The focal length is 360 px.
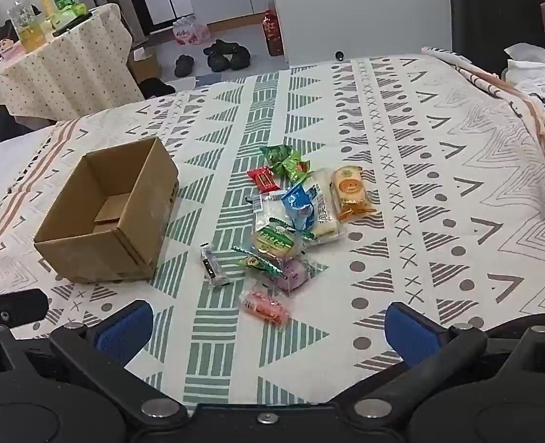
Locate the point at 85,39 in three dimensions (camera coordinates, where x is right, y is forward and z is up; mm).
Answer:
(-597, 939, 580)

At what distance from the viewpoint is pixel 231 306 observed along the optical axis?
0.406 metres

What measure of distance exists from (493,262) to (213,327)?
12.86 inches

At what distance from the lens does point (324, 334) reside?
0.359 metres

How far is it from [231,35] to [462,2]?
222.8 cm

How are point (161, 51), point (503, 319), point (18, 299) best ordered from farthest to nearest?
point (161, 51)
point (503, 319)
point (18, 299)

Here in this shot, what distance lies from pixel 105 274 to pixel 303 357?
0.907 feet

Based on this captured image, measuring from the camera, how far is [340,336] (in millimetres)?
352

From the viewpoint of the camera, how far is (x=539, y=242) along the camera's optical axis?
1.113 ft

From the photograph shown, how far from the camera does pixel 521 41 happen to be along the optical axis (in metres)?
0.602

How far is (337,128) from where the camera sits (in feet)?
1.975

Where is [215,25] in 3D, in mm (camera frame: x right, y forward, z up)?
(-465, 2625, 1598)

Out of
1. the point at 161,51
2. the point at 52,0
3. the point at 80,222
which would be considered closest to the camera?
the point at 80,222

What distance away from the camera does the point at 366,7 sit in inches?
57.12

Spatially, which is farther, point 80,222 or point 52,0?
point 52,0

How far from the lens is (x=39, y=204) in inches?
26.25

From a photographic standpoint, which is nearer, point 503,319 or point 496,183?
point 503,319

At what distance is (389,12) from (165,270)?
160.8 cm

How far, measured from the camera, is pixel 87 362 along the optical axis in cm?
6.6

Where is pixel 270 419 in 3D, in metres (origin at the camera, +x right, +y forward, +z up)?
(0.000, 0.055, -0.034)

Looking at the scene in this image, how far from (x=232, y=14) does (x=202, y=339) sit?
9.308 feet

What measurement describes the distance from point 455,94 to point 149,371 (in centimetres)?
64.7
